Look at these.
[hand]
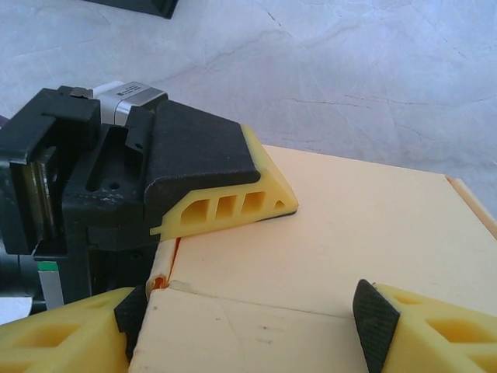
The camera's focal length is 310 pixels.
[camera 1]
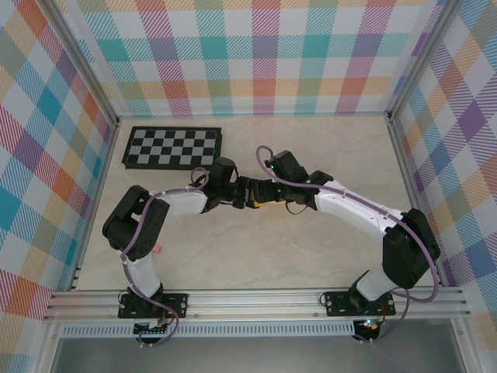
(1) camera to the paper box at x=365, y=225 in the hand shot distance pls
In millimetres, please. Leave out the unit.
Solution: 128
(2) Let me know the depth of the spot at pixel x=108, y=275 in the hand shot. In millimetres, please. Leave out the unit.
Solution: 115
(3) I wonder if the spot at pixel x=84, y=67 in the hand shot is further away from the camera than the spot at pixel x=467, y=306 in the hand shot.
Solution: yes
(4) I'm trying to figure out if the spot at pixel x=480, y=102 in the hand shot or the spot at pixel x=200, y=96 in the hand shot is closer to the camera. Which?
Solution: spot at pixel x=480, y=102 in the hand shot
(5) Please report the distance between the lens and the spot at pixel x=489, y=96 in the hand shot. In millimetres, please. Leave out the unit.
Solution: 201
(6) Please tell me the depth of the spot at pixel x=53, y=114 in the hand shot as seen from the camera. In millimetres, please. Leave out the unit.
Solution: 88
